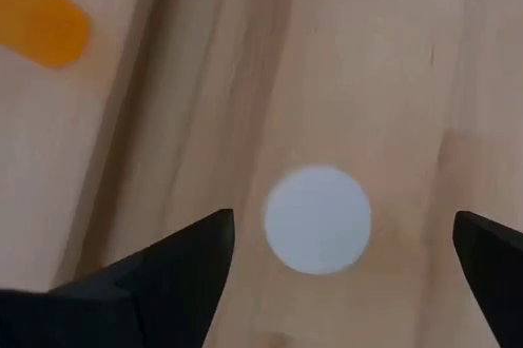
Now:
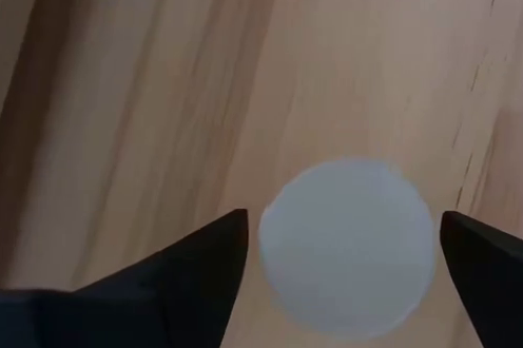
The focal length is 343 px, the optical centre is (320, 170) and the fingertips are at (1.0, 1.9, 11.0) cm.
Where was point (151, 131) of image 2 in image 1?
[198, 159]
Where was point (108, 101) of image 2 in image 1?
[169, 140]
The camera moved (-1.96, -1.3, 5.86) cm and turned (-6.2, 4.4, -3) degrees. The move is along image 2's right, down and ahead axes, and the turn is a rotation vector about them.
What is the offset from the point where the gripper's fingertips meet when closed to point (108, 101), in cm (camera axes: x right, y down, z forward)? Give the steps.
Same point in image 1: (169, 140)
Lens distortion: small, but there's too little parallax to triangulate reliably
Estimated depth ≈ 14.8 cm
Right of the camera ≈ -9.3 cm
Down from the camera ≈ -3.0 cm
Offset = (right, down, depth) − fingertips = (-9.3, -3.0, 14.8) − (1.0, 1.9, 11.0) = (-10.3, -4.9, 3.8) cm
Between the fingers? no
